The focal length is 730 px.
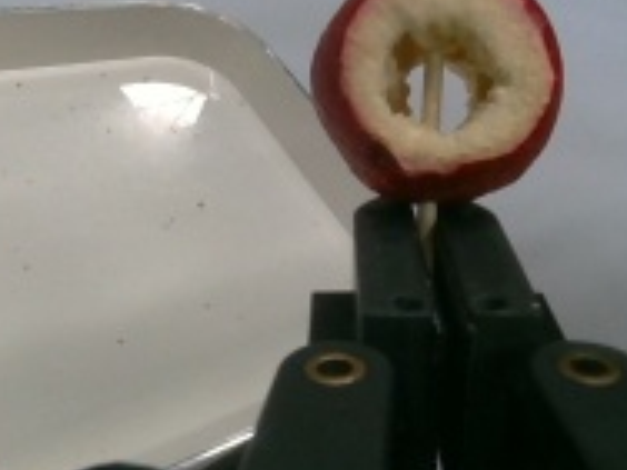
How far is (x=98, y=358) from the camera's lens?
0.550ft

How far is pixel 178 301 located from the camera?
0.606 feet

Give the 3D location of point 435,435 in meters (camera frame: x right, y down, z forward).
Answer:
(0.014, 0.022, 0.081)

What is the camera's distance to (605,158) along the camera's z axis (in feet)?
0.986

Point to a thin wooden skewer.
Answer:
(431, 91)

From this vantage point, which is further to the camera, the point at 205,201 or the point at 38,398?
the point at 205,201

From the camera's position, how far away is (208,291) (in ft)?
0.622

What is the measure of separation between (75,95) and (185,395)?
10.7cm

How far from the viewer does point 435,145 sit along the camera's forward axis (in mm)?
88

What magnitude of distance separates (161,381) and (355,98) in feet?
0.339

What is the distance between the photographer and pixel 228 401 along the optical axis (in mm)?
170

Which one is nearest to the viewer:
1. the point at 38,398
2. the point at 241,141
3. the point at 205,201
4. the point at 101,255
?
the point at 38,398

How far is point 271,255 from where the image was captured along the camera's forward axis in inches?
8.05

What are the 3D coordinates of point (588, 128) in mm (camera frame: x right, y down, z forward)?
(122, -47, 314)

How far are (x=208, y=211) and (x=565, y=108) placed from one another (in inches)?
7.45

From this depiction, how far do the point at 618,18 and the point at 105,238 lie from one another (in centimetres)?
35.0

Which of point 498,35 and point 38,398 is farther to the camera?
point 38,398

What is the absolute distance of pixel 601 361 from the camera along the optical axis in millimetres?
70
